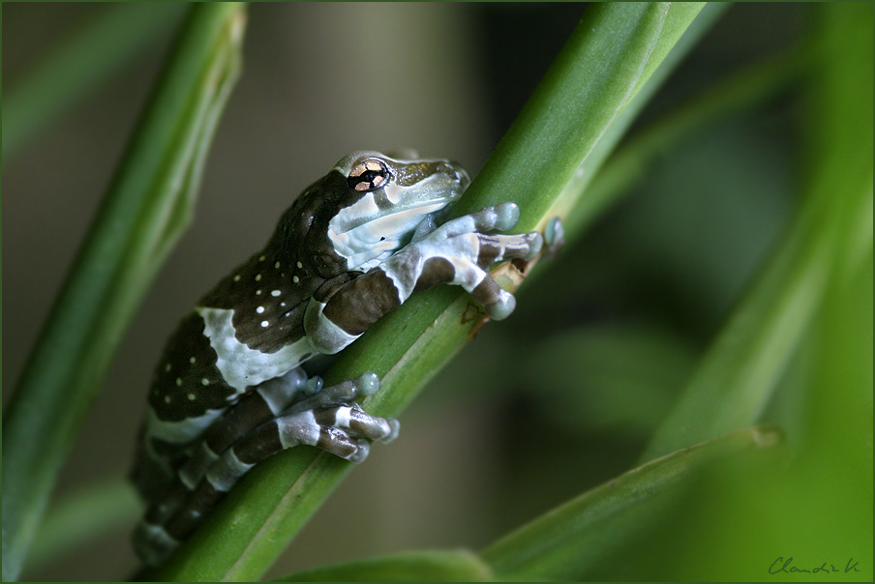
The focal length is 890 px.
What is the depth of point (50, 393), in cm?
10.8
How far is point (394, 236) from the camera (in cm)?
9.3
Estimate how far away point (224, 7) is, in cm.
10.9
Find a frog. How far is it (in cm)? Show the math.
Pixel: (300, 322)
Edge pixels: (135, 548), (463, 168)
Apparent size = √((463 − 135)² + (548 − 168)²) = 502 px
True size ≈ 5.4 cm
Distance = focal length × true size ÷ apparent size = 890 × 5.4 ÷ 502 = 9.6 cm
